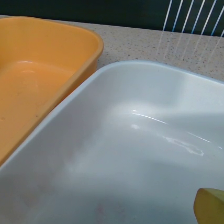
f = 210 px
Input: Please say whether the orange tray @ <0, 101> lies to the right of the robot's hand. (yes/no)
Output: No
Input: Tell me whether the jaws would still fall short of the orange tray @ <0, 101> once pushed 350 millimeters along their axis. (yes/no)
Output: No
